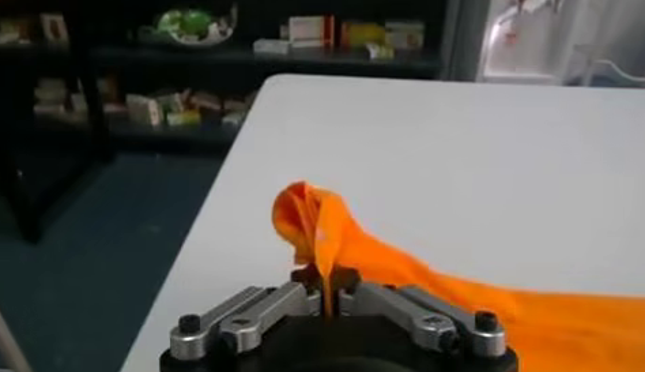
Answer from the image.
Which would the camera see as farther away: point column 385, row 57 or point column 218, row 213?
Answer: point column 385, row 57
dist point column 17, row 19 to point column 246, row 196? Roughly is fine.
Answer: 202 cm
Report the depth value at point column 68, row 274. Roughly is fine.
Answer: 136 cm
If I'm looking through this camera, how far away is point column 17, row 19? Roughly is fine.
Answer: 182 cm
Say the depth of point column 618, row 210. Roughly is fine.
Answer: 39 cm
